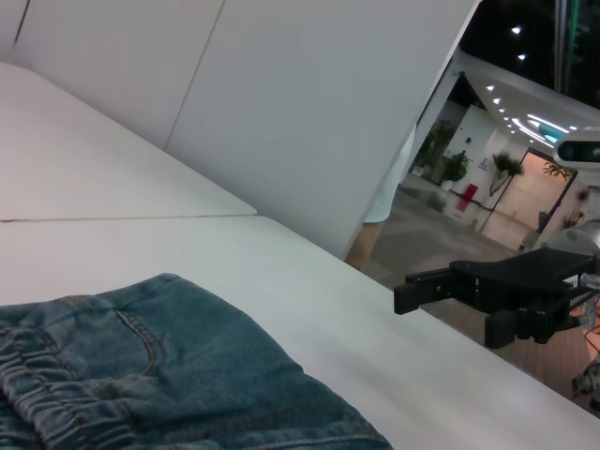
### depth check: the spot at pixel (273, 121) vs the spot at pixel (18, 223), which is farther
It's the spot at pixel (273, 121).

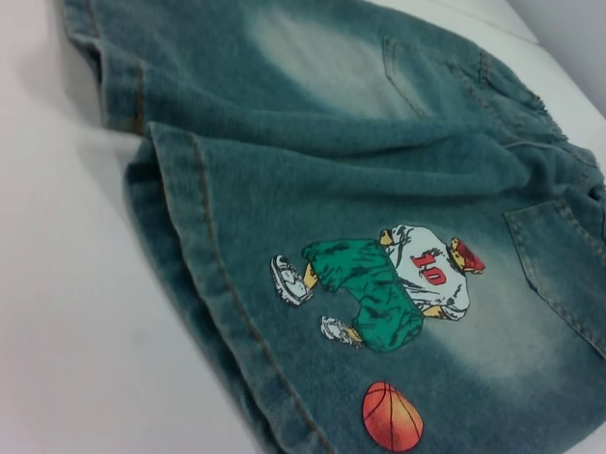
### depth check: the spot at pixel (72, 133) vs the spot at pixel (492, 203), which is farther
It's the spot at pixel (492, 203).

